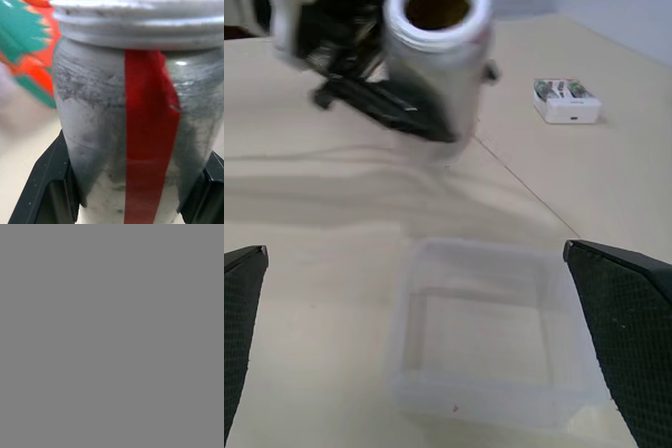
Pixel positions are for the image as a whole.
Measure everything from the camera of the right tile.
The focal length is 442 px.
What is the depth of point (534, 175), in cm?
45.6
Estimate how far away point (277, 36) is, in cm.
23.1
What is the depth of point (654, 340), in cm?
7.1
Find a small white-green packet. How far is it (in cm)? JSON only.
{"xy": [568, 98], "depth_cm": 54.2}
